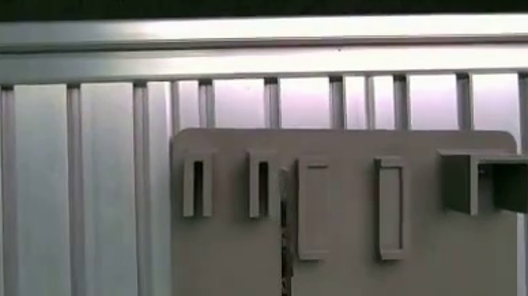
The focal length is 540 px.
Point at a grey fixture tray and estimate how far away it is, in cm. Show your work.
Location: (406, 230)
Endpoints: (173, 278), (516, 281)
Size in the image = sqrt((516 - 173)^2 + (281 - 278)^2) = 343 px
True size: about 20.6 cm
Depth = focal length * true size / size in the image = 540 * 20.6 / 343 = 32.4 cm
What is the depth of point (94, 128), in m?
0.323
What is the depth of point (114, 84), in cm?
32.4
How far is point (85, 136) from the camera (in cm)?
32.2
